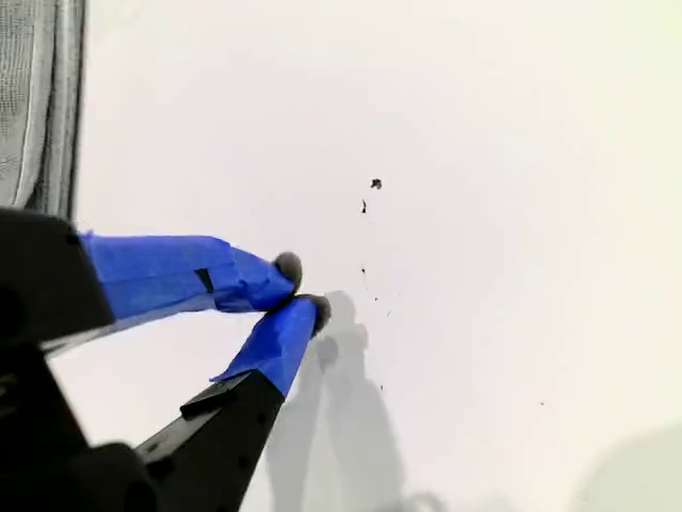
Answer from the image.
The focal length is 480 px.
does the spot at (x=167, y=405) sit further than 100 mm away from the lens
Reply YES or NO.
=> YES
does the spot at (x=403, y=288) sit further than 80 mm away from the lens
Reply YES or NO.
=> YES
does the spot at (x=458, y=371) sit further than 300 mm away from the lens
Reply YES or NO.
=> NO
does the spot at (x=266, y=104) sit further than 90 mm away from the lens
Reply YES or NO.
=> YES
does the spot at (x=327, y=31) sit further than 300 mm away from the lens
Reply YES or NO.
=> NO
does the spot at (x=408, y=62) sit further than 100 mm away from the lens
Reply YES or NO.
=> YES
